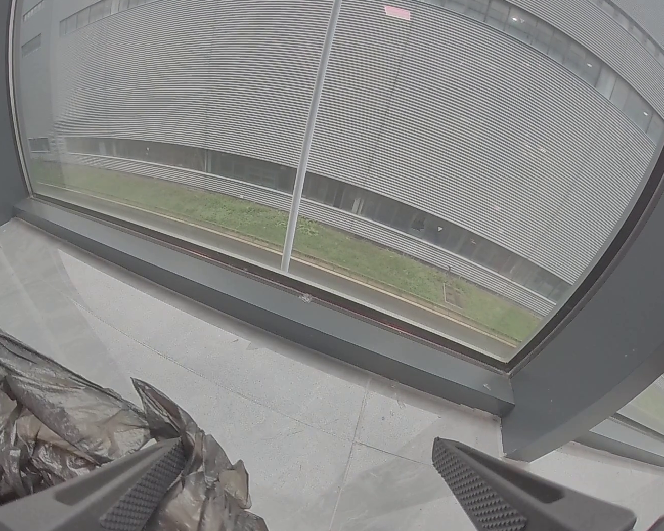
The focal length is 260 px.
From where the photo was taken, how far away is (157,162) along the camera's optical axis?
1.387 ft

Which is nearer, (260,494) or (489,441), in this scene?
(260,494)

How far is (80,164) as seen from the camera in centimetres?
46.1

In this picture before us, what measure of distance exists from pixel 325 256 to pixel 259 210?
0.435 feet

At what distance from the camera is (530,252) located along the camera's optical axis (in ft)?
1.122

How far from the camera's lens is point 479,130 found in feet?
0.973

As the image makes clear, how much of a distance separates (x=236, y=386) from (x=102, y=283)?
35.8 cm

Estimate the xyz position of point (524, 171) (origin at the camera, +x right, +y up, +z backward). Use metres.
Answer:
(0.250, 0.130, -0.300)

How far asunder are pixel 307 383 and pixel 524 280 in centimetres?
37.1

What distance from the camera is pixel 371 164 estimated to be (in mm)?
353

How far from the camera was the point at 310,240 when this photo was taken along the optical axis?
0.429 meters

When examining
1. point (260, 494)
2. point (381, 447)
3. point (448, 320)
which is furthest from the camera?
point (448, 320)

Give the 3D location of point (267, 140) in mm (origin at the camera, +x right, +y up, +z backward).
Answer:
(-90, 186, -369)

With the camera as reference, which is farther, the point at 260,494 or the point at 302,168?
the point at 302,168

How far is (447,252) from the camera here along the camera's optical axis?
380 mm

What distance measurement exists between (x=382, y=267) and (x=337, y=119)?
0.737 ft

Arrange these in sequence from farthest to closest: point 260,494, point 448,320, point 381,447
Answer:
1. point 448,320
2. point 381,447
3. point 260,494

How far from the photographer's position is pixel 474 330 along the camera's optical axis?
1.395 ft

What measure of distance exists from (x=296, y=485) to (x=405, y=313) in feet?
1.038

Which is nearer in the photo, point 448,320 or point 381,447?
point 381,447

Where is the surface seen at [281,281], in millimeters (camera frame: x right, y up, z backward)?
(-89, -28, -461)

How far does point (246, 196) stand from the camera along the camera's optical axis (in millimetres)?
419

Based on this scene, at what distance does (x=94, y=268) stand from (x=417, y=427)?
2.270 feet
